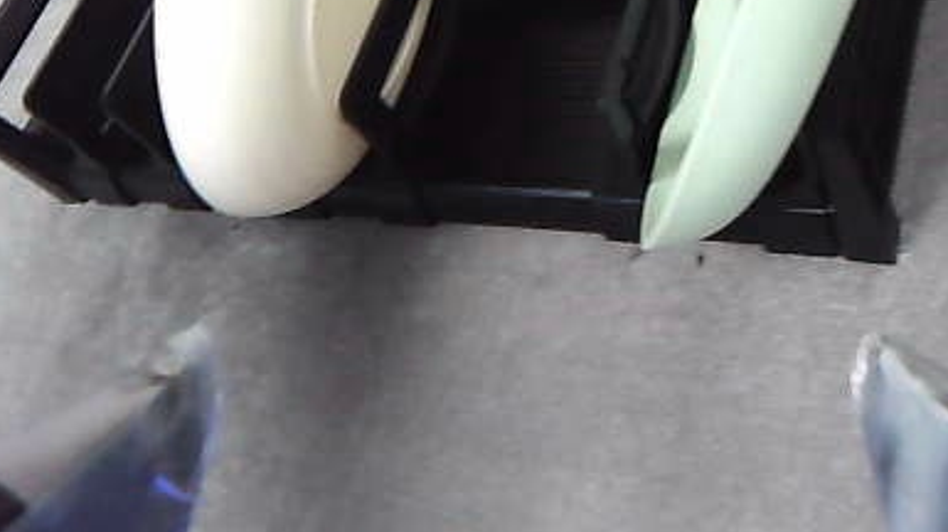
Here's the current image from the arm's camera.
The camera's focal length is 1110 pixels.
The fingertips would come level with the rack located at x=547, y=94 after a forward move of 0.307 metres.
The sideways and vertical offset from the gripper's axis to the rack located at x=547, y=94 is 0.003 metres right and 0.066 metres down.
